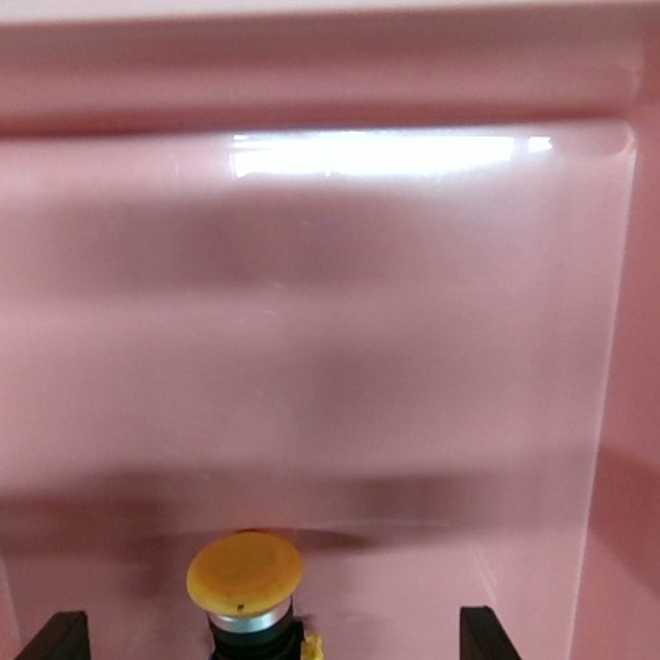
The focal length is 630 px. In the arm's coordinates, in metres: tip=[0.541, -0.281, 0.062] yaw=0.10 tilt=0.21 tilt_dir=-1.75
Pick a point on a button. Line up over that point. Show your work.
Button: pixel (252, 649)
Where the gripper would land: (296, 499)
Gap right in the image ≈ -0.014 m
Gap up in the image ≈ -0.041 m
Image right, in the arm's axes = (cos(yaw), sin(yaw)) = (cos(0.10), sin(0.10)) = (0.995, 0.100)
Image up, in the arm's axes = (-sin(yaw), cos(yaw)) = (-0.100, 0.995)
Move = gap right * image right + gap up * image up = -0.014 * (0.995, 0.100) + (-0.041) * (-0.100, 0.995) = (-0.010, -0.042) m
New position = tip + move = (0.541, -0.281) + (-0.010, -0.042) = (0.531, -0.323) m
Length of the move = sqrt((-0.010)^2 + (-0.042)^2) = 0.043 m
Already lined up (within 0.02 m)? 0.043 >= 0.02, so no
